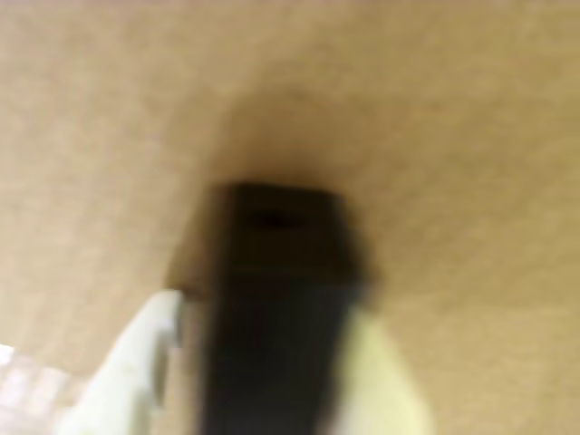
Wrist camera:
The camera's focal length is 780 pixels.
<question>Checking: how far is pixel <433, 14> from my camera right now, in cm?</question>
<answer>~6.9 centimetres</answer>
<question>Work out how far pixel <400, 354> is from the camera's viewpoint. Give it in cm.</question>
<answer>~9.3 centimetres</answer>
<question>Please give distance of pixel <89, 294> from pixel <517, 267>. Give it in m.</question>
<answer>~0.047 metres</answer>
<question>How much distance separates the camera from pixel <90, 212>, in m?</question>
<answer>~0.079 metres</answer>
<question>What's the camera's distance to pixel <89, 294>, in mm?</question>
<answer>~84 millimetres</answer>
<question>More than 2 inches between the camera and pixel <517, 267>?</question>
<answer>yes</answer>
